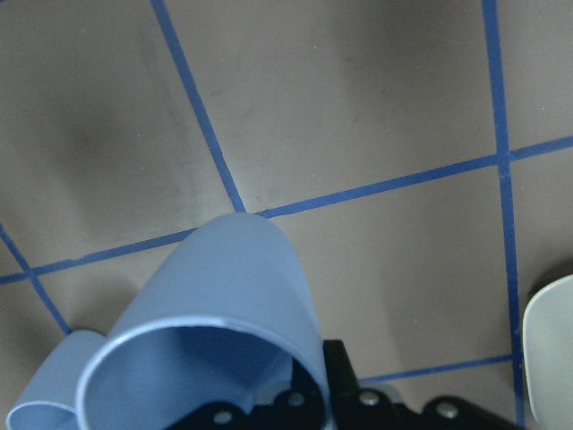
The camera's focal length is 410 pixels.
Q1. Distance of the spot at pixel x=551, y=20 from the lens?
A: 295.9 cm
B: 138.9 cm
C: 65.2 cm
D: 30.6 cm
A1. D: 30.6 cm

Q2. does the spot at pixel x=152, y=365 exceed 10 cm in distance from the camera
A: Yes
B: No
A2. A: Yes

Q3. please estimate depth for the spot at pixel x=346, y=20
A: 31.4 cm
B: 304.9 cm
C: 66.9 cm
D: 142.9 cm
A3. A: 31.4 cm

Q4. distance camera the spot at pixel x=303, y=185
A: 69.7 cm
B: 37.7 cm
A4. B: 37.7 cm

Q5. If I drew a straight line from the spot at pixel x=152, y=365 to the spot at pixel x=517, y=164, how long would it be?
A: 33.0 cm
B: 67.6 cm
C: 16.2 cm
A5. A: 33.0 cm

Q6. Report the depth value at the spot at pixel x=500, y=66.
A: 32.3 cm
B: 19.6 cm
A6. A: 32.3 cm

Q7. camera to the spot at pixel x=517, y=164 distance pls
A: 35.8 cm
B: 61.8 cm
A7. A: 35.8 cm

